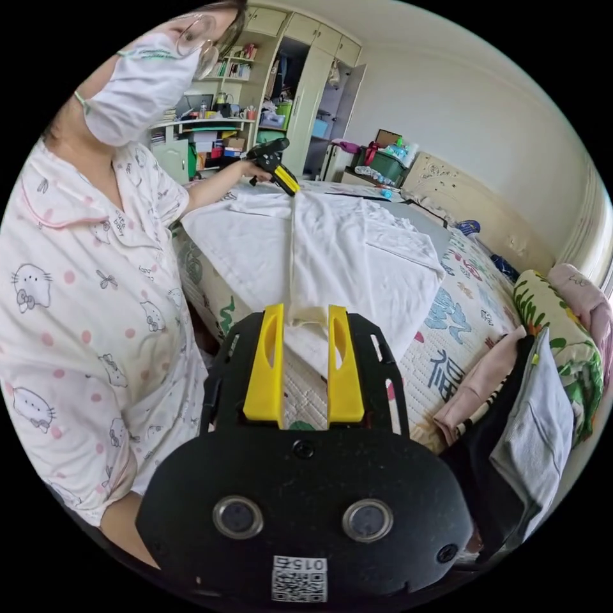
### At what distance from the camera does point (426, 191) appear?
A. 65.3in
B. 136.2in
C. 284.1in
A.

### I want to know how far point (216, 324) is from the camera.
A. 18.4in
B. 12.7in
A.

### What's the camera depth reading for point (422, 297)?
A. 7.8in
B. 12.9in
B.

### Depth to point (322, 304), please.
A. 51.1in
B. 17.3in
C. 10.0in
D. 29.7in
C.

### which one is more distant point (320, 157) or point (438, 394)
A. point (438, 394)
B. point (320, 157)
B.

